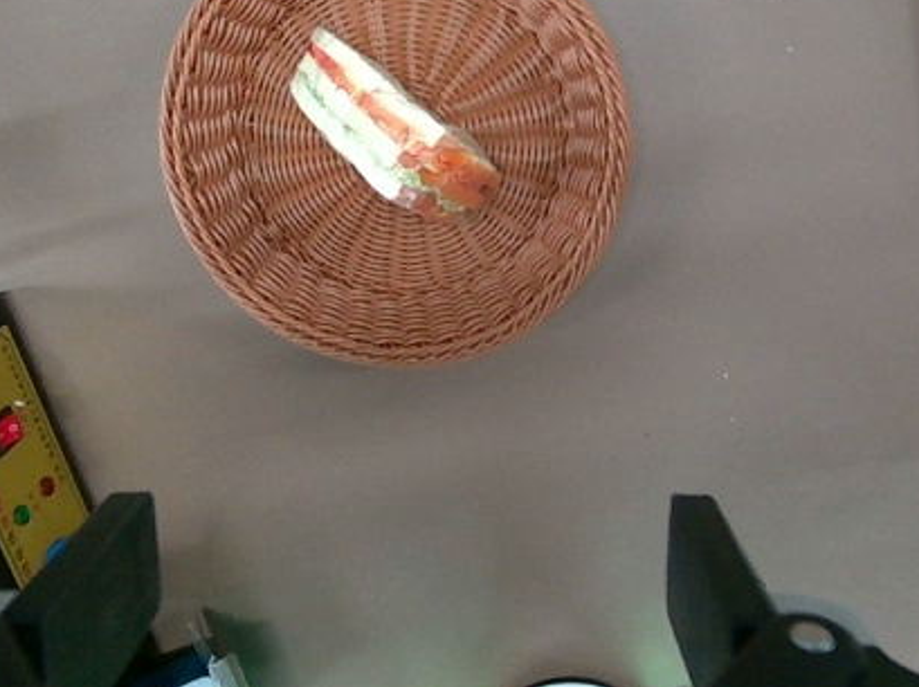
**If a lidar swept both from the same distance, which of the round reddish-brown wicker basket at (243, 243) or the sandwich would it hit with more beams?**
The round reddish-brown wicker basket

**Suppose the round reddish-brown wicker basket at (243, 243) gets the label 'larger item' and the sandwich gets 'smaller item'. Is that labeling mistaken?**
No

